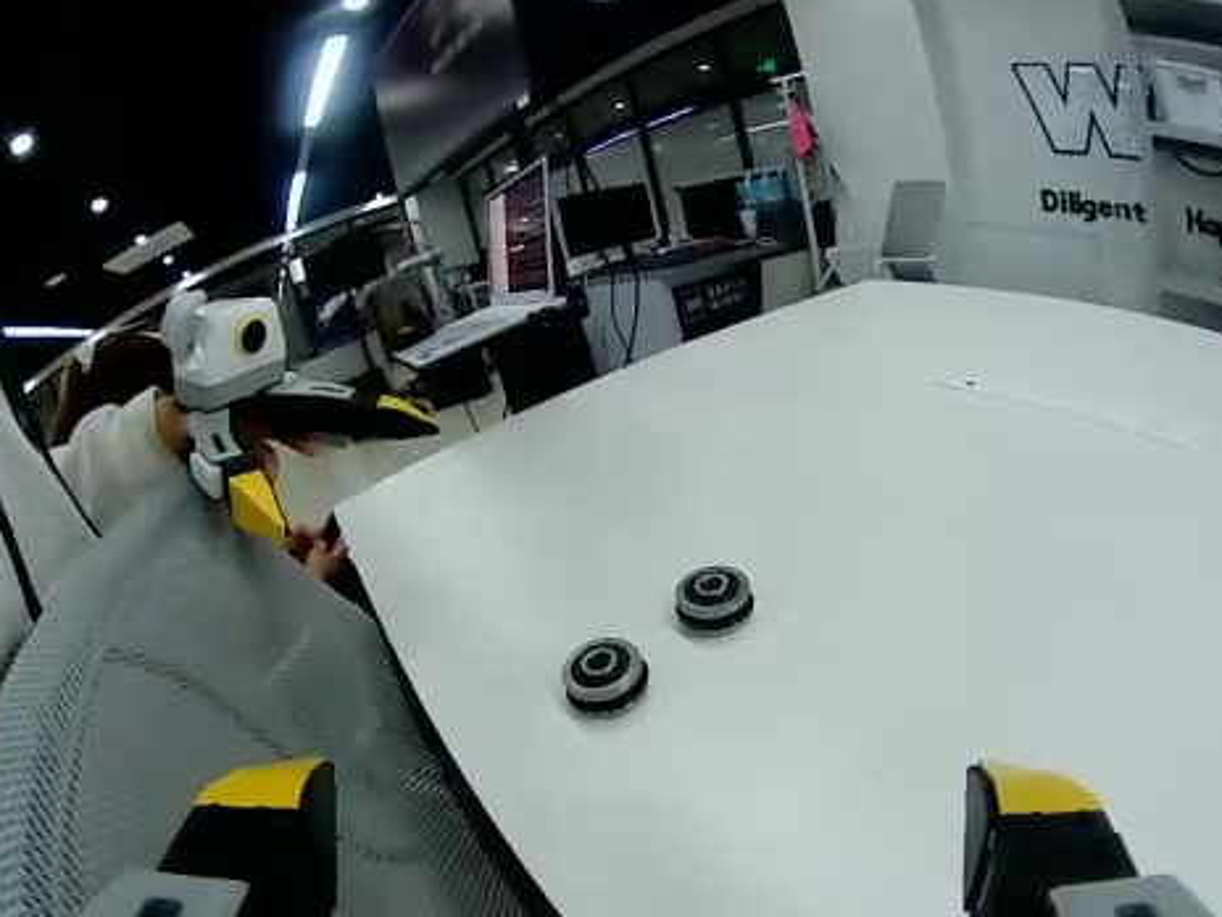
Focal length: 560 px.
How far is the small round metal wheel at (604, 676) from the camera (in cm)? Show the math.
Actual span ≈ 4.3 cm
Opposite edges: (567, 695), (642, 658)
Span in pixels = √((642 - 567)² + (695 - 658)²) = 84 px
Distance from the camera = focal length × actual span / span in pixels = 560 × 4.3 / 84 = 28.7 cm
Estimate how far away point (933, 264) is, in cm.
189.0
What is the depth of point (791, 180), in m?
2.39
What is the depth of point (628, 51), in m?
3.14
